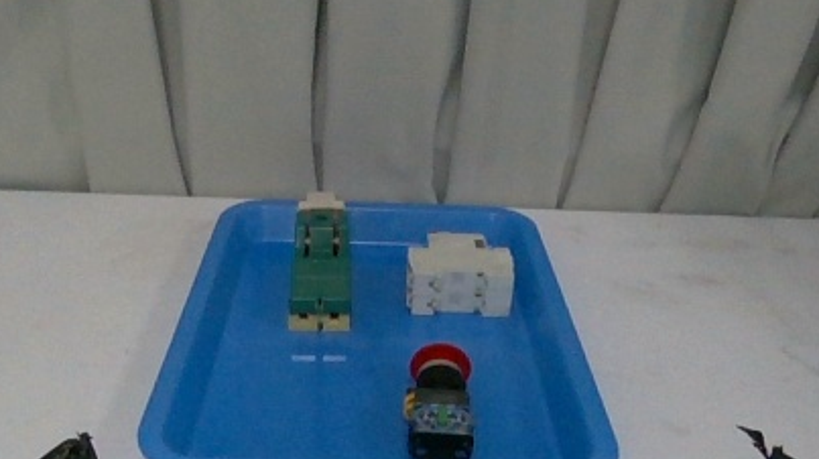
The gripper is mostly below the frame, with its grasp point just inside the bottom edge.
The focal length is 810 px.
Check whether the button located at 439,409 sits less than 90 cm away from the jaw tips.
Yep
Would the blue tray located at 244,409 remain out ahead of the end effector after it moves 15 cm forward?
Yep
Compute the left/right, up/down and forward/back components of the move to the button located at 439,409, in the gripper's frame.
Right by 4.7 cm, then down by 22.6 cm, then forward by 28.3 cm
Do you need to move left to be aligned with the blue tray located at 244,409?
Yep
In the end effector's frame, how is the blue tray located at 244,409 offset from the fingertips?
Left by 6.9 cm, then down by 25.5 cm, then forward by 31.9 cm
